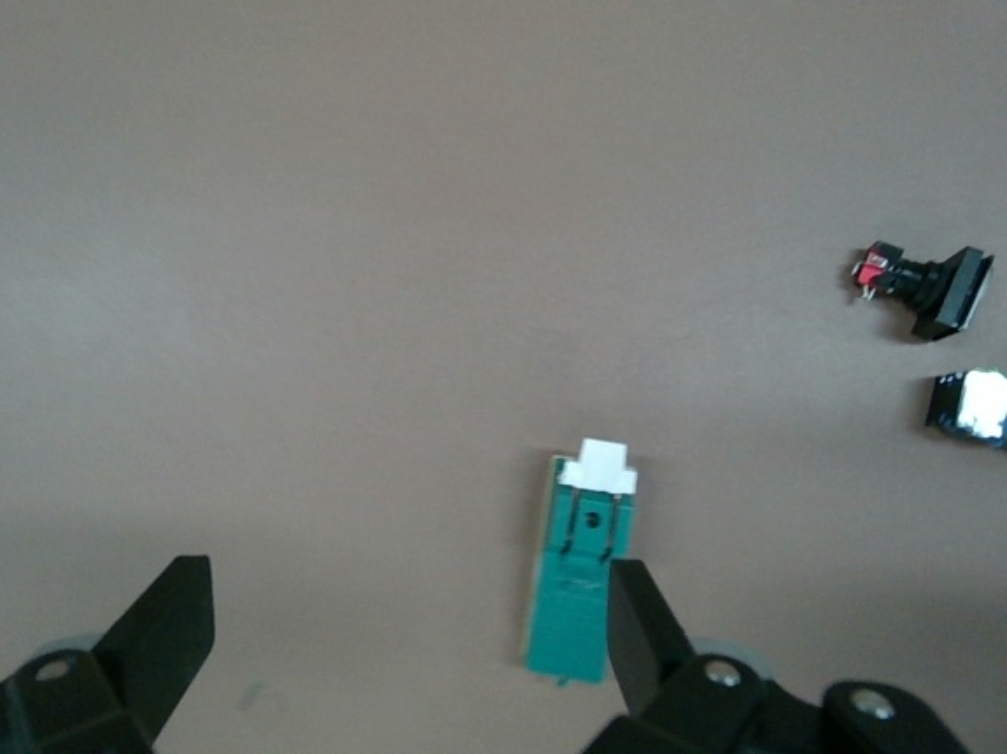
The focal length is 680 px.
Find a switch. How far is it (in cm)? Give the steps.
Pixel: (587, 571)
Endpoints: (562, 679), (598, 439)
Size in the image = √((598 − 562)² + (679 − 439)²) = 243 px
Physical size ≈ 13.6 cm
Distance = focal length × physical size ÷ size in the image = 680 × 13.6 ÷ 243 = 38.1 cm
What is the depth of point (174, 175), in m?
0.450
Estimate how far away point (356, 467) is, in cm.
42.0
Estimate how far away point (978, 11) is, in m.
0.436
